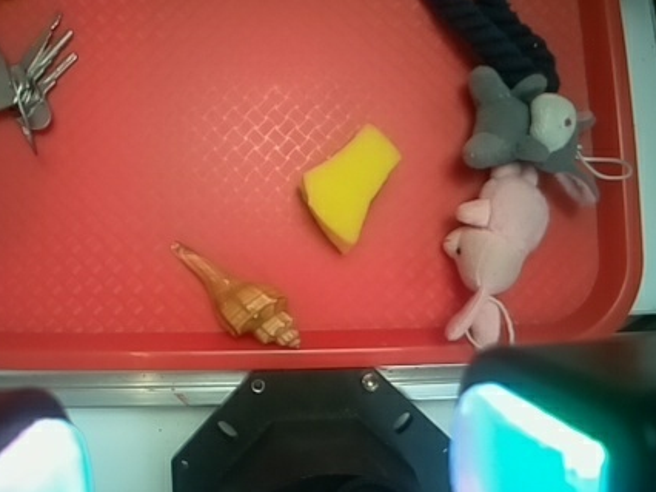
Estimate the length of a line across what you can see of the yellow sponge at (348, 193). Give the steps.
Physical span ≈ 5.9 cm
Edges: (316, 219), (400, 153)
Apparent span = √((400 - 316)² + (219 - 153)²) = 107 px
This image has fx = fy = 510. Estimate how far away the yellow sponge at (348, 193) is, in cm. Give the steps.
Depth = focal length × physical span / apparent span = 510 × 5.9 / 107 = 28.1 cm
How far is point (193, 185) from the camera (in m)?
0.285
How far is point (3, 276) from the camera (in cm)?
28.0
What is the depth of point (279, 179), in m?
0.286
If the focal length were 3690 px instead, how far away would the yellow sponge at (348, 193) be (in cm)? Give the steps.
Depth = focal length × physical span / apparent span = 3690 × 5.9 / 107 = 203.5 cm
